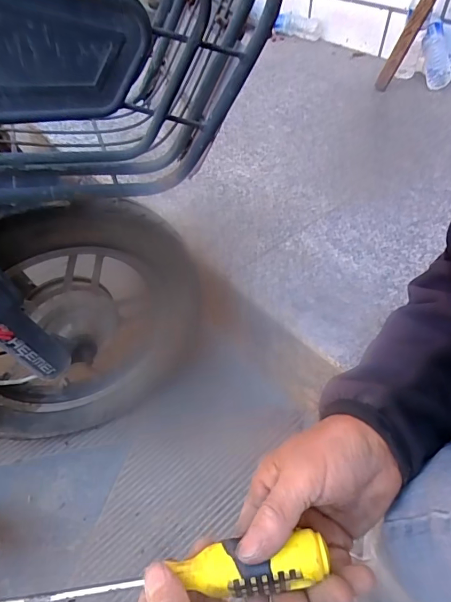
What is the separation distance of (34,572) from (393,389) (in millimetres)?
519

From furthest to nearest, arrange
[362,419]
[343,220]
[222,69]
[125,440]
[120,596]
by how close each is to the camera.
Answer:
[343,220] → [125,440] → [120,596] → [222,69] → [362,419]

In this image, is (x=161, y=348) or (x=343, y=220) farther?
(x=343, y=220)

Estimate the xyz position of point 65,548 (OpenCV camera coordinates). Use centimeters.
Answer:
(-21.2, 33.0, 52.1)

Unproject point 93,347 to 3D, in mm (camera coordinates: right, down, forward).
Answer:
(-172, 61, 518)

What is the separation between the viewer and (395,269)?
63.8 centimetres

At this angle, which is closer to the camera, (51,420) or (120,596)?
(120,596)

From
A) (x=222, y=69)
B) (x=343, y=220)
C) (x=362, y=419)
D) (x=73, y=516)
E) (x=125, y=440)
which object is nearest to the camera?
(x=362, y=419)

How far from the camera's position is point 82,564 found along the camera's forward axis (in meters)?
0.510

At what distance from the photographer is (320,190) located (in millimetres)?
787

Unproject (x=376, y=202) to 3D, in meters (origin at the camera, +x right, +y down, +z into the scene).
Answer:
(0.289, -0.189, 0.758)

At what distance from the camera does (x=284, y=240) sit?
2.252 ft

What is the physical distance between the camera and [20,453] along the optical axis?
60.0 cm

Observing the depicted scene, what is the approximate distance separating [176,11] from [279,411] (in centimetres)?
55.6

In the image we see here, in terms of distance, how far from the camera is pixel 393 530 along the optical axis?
0.253 m

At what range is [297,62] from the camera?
123.2 centimetres

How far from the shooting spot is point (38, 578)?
1.637 feet

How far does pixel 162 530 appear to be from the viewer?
0.543 metres

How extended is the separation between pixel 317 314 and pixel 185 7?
394mm

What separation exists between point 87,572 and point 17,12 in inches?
23.01

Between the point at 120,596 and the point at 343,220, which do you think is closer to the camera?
the point at 120,596

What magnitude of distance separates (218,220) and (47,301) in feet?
1.115

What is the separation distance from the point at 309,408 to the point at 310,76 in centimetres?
98.9
